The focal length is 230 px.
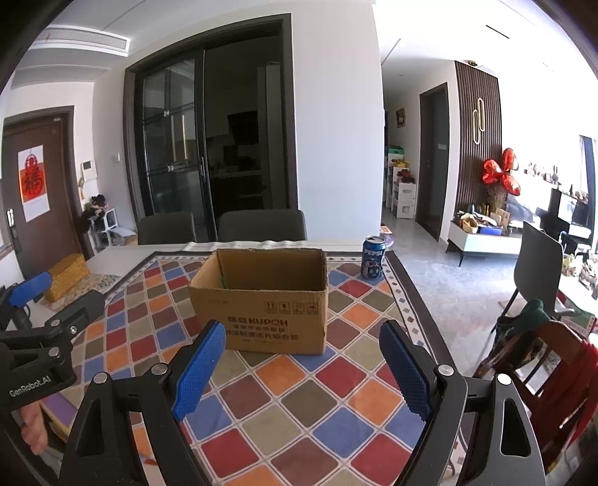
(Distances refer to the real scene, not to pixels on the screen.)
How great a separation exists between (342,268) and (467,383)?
63.1 centimetres

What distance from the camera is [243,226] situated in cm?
93.4

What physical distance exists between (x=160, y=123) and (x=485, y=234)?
10.786 ft

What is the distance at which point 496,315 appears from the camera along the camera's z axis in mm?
1348

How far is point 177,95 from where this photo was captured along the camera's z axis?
1351 mm

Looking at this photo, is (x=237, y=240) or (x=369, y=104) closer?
(x=237, y=240)

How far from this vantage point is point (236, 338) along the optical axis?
0.394 metres

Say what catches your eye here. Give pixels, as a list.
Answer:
- wooden chair [559,340]
- dark chair [538,257]

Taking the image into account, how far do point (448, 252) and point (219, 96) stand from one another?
11.320ft

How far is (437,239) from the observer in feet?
8.824

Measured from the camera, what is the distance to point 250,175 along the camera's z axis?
326.5 cm

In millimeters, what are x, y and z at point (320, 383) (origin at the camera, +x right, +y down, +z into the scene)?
(31, 210, 345)

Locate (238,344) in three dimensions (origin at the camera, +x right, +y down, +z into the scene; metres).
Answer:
(-0.120, 0.163, 0.402)

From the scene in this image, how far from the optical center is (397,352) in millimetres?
90

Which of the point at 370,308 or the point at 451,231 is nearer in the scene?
the point at 370,308

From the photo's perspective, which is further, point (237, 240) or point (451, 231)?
point (451, 231)

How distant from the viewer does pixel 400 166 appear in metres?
3.468

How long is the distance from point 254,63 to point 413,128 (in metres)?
2.624
